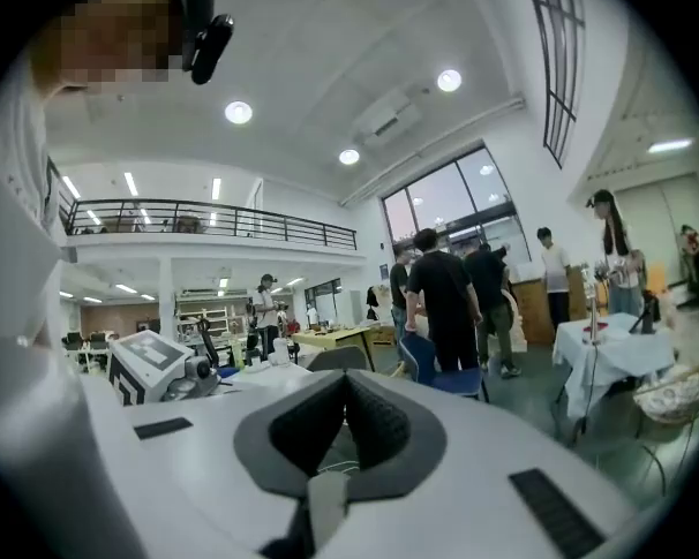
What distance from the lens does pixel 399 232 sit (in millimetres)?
5159

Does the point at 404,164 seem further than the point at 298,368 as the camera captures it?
Yes

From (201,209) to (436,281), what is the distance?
4.965 m

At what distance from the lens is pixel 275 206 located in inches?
173.82

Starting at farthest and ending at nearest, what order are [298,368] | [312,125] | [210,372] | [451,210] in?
[451,210], [312,125], [298,368], [210,372]

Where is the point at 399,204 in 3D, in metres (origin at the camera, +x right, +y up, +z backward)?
(1.568, 2.342, -5.094)

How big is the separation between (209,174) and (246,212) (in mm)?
2043

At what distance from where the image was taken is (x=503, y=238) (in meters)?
3.164

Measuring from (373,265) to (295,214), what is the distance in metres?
2.857

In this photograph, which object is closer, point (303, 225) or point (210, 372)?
point (210, 372)

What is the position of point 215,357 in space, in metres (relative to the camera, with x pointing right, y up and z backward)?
(-1.685, -0.980, -1.727)

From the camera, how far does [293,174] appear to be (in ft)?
15.337

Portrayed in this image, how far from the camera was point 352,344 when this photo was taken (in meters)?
2.101

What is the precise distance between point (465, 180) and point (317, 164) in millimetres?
4204

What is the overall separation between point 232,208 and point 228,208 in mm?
82

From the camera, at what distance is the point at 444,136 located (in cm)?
327.2

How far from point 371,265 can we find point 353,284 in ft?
3.558

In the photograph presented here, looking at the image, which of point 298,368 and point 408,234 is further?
point 408,234

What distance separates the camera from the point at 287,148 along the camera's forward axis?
12.793ft

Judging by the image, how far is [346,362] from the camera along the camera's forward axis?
108.7cm

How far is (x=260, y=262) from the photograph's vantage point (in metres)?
3.890

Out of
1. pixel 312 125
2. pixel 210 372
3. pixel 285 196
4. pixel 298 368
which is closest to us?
pixel 210 372

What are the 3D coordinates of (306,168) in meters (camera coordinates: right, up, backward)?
(-1.319, 3.442, -4.786)
